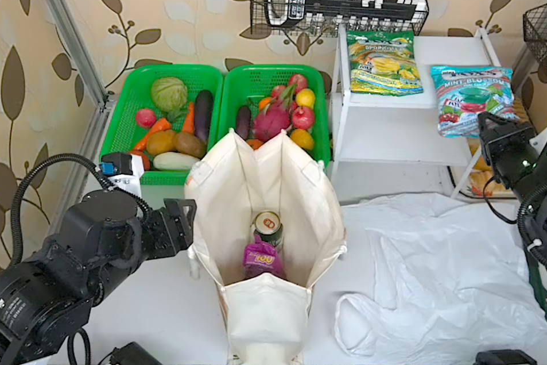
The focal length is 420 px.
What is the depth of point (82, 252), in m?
0.410
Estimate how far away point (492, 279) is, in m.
0.881
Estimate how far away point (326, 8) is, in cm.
82.7
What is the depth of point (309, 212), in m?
0.780
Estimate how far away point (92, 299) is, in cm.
41.9
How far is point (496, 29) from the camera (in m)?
1.084
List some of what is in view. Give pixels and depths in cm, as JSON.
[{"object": "pink dragon fruit", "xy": [276, 118], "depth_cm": 107.0}, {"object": "yellow green snack bag", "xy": [382, 62], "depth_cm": 77.7}, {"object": "yellow lemon", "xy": [305, 98], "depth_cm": 112.3}, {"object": "red apple", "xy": [303, 117], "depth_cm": 108.2}, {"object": "small purple eggplant", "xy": [243, 115], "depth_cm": 114.6}, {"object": "green cabbage", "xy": [170, 93], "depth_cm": 113.0}]
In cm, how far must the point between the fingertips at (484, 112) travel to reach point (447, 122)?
6.2
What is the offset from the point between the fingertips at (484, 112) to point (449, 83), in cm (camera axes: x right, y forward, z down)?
-3.8, 4.7, -5.5
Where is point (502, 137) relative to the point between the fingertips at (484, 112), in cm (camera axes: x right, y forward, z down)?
-2.3, -9.7, 4.2
